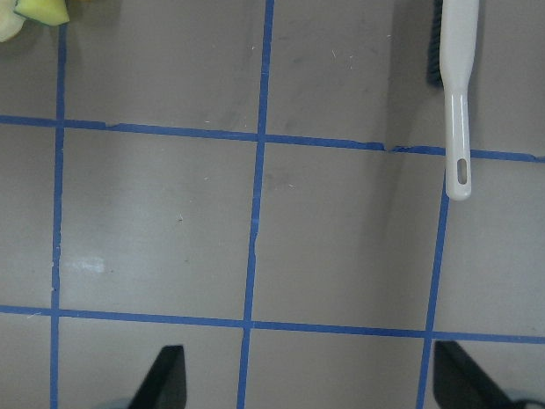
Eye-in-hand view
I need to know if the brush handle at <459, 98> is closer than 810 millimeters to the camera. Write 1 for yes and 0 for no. 1
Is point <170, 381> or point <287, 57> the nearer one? Point <170, 381>
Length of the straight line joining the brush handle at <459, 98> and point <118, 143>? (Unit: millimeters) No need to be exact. 399 millimeters
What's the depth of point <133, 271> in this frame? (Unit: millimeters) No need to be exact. 518 millimeters
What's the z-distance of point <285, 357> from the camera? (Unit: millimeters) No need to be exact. 534 millimeters
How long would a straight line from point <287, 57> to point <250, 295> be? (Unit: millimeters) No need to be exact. 300 millimeters
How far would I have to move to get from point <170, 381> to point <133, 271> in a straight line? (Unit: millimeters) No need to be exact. 418 millimeters
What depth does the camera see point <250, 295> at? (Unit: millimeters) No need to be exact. 524 millimeters
